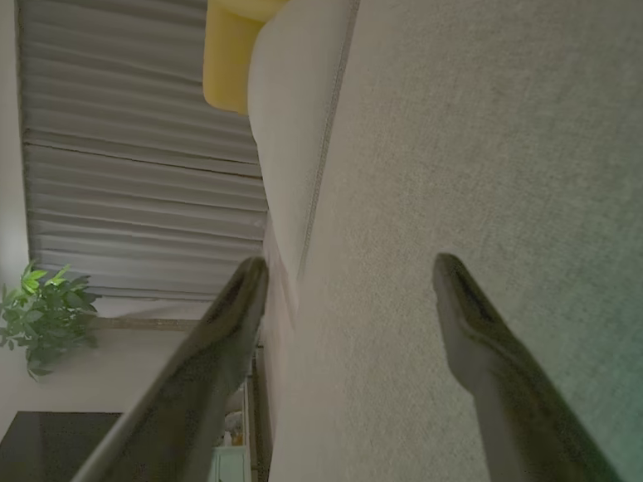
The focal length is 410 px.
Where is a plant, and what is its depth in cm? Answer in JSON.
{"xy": [47, 312], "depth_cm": 295.9}
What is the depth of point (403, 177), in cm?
21.2
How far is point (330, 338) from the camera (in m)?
0.290
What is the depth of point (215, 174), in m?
3.697
